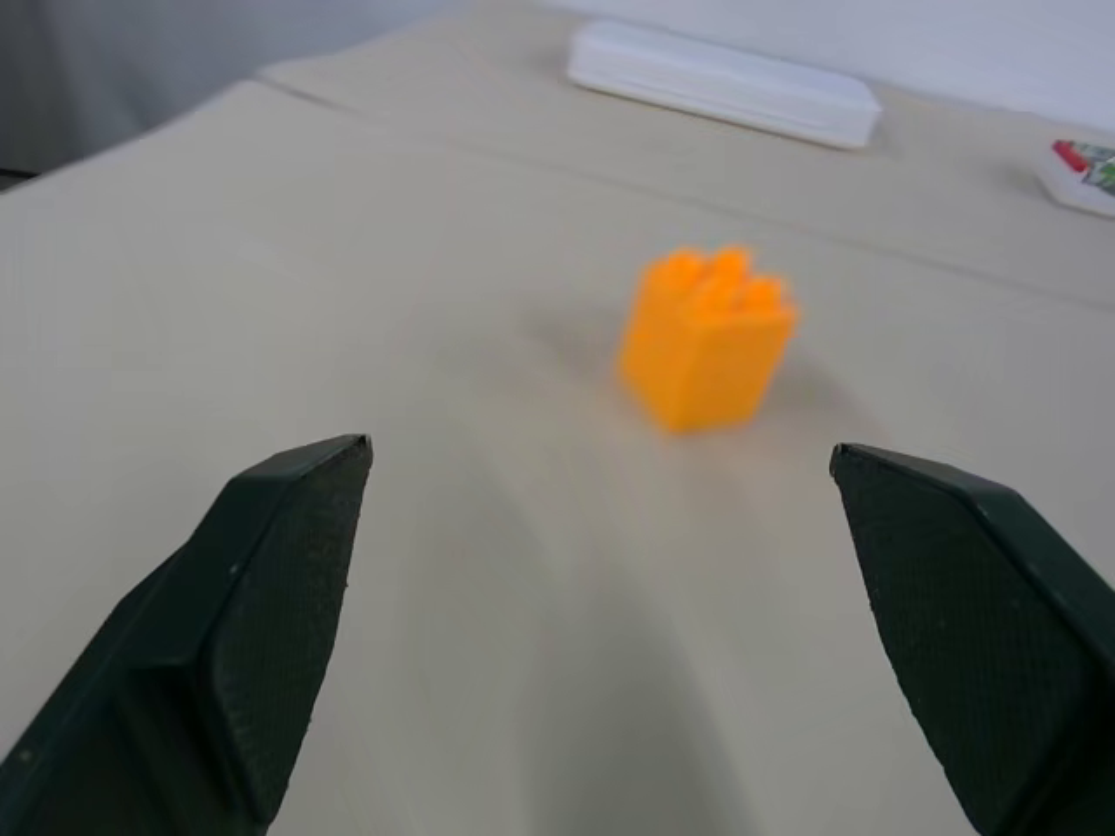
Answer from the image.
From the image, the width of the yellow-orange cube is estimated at 1.7 inches.
